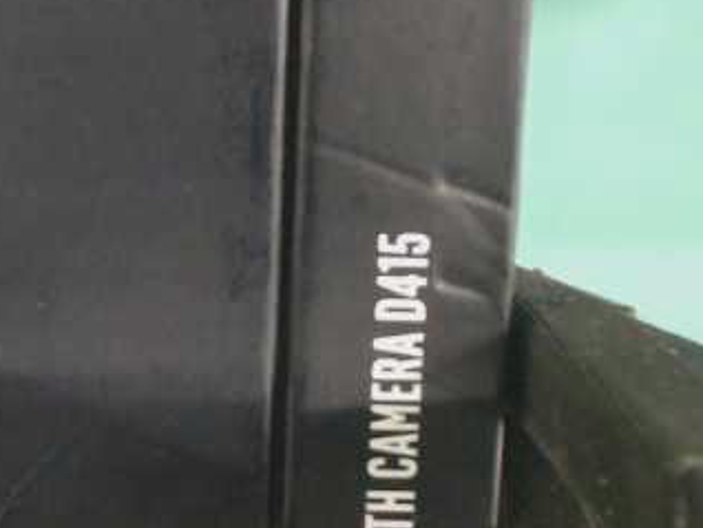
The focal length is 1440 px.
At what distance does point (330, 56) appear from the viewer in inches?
4.35

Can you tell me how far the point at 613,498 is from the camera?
0.113m

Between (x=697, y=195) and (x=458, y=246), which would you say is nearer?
(x=458, y=246)

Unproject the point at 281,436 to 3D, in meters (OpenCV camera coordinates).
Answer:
(-0.006, 0.015, 0.127)

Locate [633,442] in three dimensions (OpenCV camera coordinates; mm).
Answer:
(21, 13, 108)

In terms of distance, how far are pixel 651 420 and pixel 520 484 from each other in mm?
34

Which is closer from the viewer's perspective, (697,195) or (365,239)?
(365,239)

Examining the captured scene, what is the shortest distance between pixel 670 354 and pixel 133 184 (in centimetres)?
4.6

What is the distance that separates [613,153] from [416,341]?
33.6 centimetres

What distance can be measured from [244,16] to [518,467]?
55mm

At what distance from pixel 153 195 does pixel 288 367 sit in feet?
0.064

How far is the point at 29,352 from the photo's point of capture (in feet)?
0.396

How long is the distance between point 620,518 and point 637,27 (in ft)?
1.135

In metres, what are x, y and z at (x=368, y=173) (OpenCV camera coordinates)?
(0.001, -0.007, 0.115)

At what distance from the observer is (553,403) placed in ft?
0.413

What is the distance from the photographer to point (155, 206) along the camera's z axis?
0.116m

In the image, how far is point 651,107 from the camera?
44.4 cm

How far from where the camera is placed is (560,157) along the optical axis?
1.470 ft

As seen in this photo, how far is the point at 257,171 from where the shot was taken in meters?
0.114

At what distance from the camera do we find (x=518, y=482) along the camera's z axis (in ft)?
0.456
